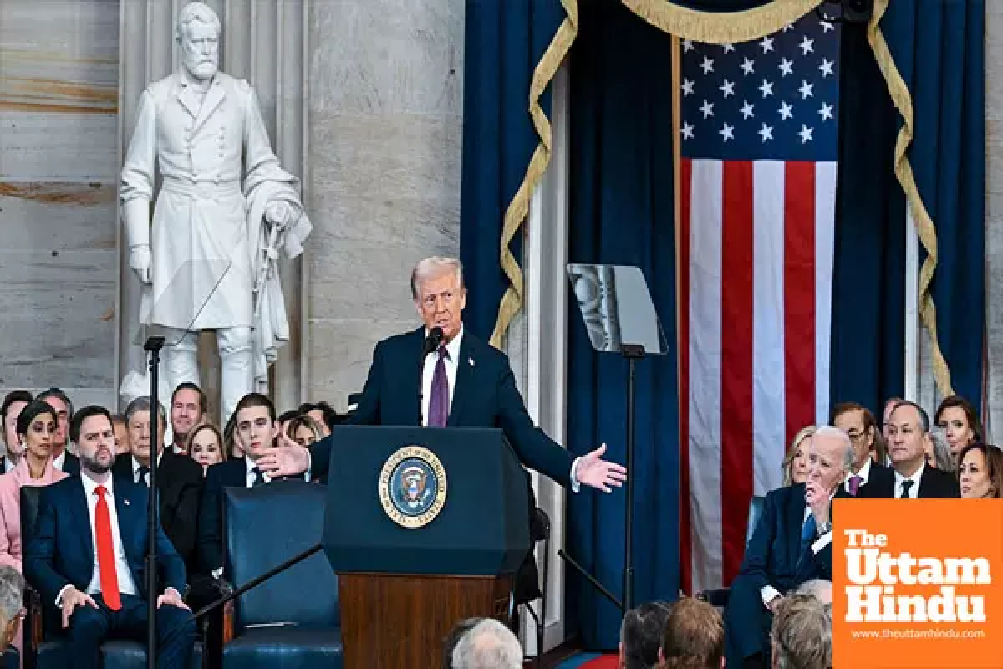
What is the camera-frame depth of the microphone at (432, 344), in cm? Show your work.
Opposite edges: (439, 327), (425, 358)
Physical span across the view: about 9.0 cm
Span in pixels = sqrt((439 - 425)^2 + (358 - 327)^2) = 34 px
Focal length: about 3450 px
Distance from the camera = focal length * physical span / span in pixels = 3450 * 9.0 / 34 = 913.2 cm
